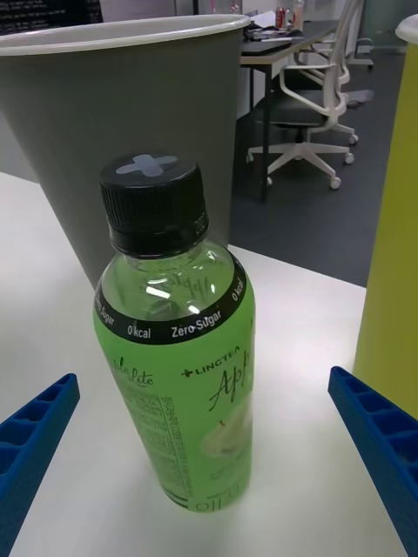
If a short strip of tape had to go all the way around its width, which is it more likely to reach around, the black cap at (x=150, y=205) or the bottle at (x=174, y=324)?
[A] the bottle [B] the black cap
[B]
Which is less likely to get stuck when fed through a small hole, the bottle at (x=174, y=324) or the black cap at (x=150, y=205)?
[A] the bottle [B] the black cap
[B]
